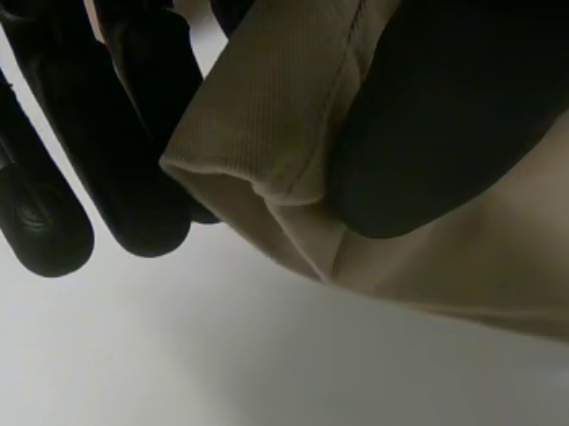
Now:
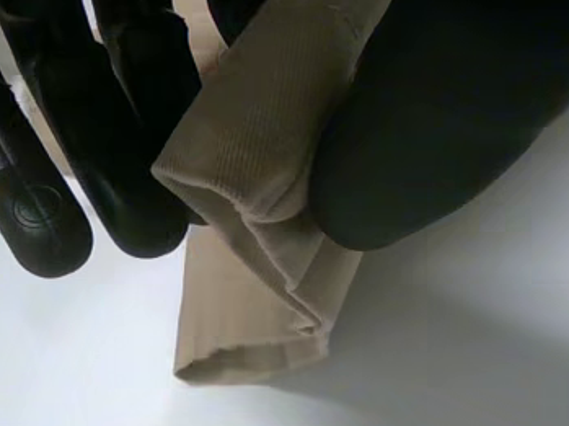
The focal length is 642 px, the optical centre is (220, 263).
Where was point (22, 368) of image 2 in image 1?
out of view
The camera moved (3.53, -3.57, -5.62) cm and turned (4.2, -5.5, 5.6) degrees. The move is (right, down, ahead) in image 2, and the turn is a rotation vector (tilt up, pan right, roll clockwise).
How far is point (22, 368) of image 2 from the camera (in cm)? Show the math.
In image 1: out of view, so can't triangulate
Estimated depth: about 51.4 cm
